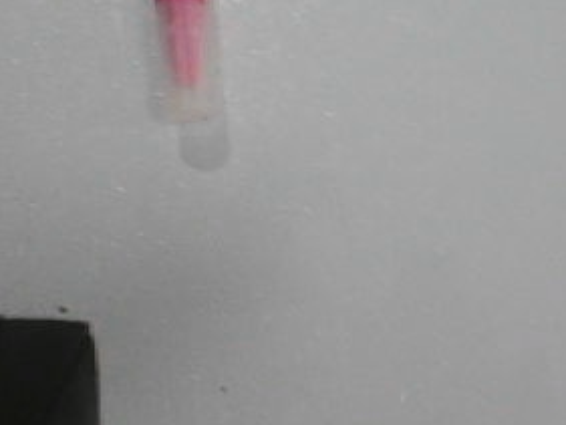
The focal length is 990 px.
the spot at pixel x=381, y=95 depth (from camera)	30.3 cm
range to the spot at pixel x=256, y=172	30.2 cm
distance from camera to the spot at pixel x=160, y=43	31.1 cm
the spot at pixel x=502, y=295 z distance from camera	28.9 cm
